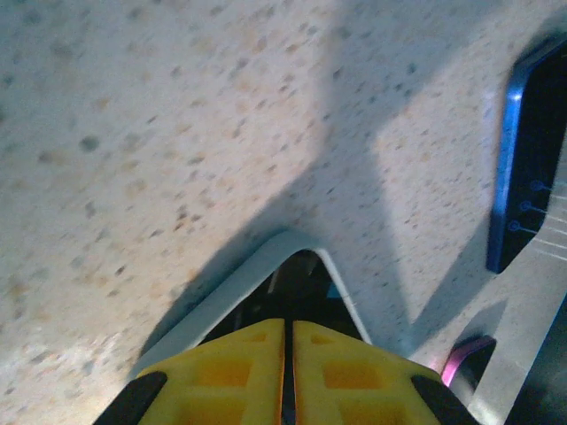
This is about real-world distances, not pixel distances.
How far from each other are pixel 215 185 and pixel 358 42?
63 millimetres

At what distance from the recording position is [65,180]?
2.82 inches

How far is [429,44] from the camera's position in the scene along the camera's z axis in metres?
0.13

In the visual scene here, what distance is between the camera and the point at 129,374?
0.313ft

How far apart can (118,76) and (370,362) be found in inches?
3.07

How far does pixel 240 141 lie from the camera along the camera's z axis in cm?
9.4

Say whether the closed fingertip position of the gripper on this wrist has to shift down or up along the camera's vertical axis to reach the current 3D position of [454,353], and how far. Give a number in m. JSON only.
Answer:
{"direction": "down", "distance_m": 0.071}

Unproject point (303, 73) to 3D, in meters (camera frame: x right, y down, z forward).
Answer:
(0.006, -0.040, 0.098)

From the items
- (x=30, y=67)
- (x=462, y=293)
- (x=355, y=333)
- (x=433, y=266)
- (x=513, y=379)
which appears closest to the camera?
(x=30, y=67)

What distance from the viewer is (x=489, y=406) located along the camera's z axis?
1.356 ft

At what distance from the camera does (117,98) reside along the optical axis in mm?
73

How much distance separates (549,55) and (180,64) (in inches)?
7.36

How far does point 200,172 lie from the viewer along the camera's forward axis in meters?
0.09

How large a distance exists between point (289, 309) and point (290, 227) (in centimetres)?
2.6

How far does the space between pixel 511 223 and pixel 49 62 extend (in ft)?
0.83

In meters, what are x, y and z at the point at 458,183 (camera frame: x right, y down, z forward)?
(0.091, -0.015, 0.178)

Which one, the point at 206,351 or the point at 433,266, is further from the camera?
the point at 433,266

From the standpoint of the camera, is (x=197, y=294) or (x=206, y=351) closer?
(x=206, y=351)

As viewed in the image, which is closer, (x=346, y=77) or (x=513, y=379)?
(x=346, y=77)

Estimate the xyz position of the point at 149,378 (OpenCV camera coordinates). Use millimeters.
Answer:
(-24, 30, 62)

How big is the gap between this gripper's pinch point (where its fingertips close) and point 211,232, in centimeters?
3.6

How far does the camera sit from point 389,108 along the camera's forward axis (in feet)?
0.41

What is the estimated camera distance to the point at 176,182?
0.09 meters

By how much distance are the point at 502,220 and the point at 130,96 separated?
0.726 feet

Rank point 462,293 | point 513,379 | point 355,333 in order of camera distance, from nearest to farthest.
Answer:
point 355,333 < point 462,293 < point 513,379

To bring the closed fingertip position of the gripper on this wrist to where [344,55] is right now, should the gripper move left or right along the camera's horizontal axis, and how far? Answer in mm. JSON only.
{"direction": "right", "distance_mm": 17}

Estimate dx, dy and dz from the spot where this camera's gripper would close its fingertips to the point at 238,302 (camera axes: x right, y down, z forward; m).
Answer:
(-0.014, -0.009, 0.003)
